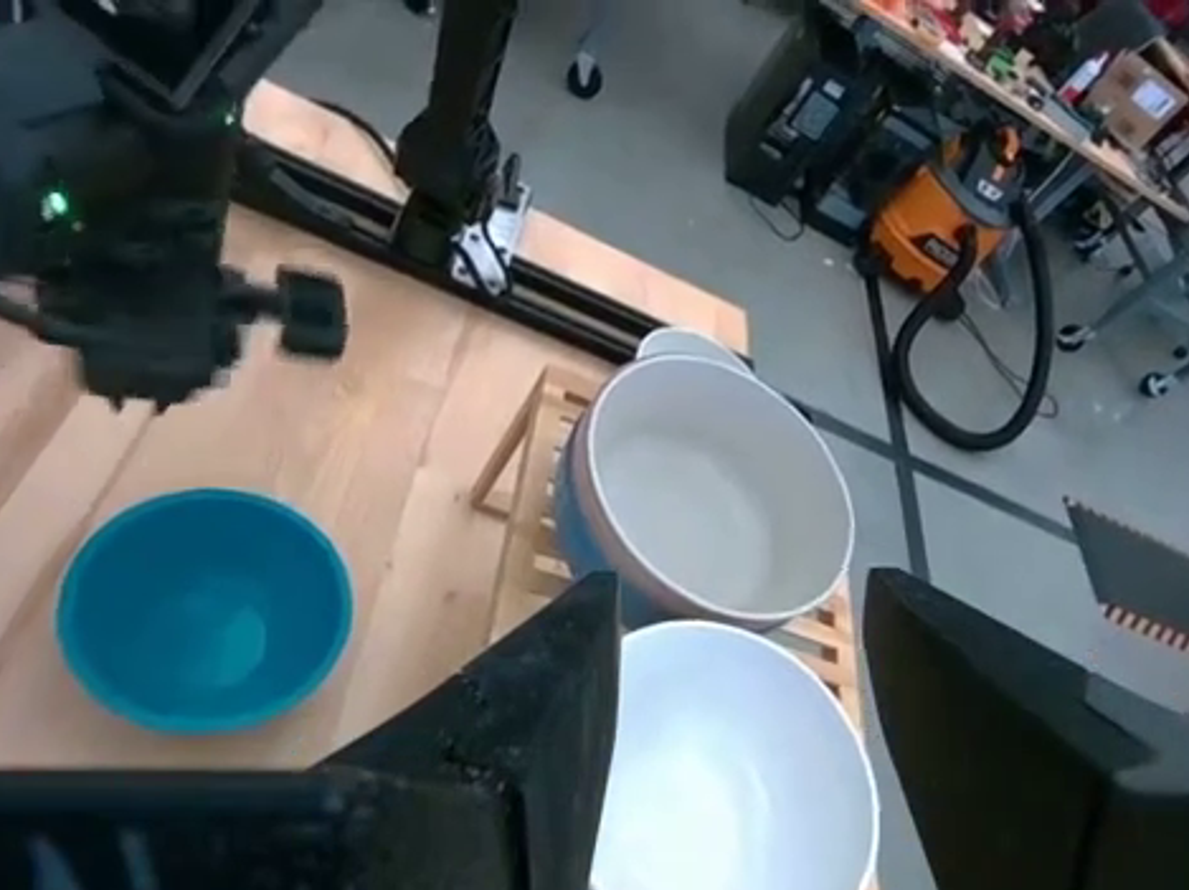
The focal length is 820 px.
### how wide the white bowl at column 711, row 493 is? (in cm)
16.8cm

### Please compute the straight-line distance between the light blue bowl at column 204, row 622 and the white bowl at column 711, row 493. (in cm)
34.1cm

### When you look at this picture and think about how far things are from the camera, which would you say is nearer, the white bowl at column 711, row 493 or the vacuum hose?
The white bowl

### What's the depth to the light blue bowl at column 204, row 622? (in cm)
52.9cm

